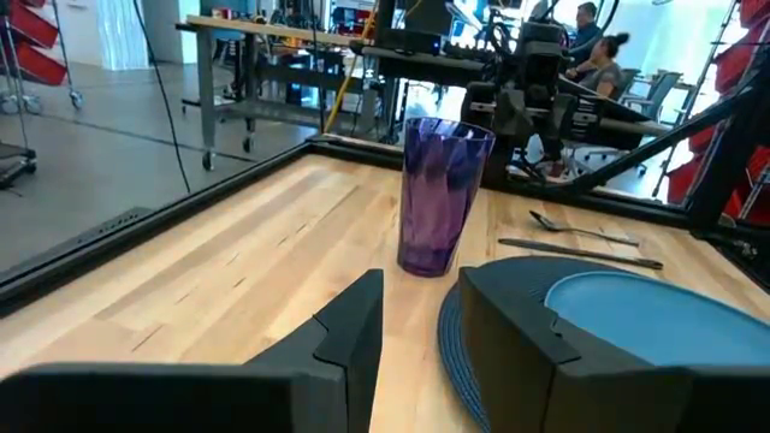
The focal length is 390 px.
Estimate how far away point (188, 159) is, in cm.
306.6
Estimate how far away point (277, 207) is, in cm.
54.1
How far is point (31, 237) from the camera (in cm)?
184.5
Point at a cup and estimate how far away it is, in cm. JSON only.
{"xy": [448, 148], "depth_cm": 36.2}
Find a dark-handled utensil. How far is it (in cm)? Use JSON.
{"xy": [647, 264], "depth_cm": 53.0}
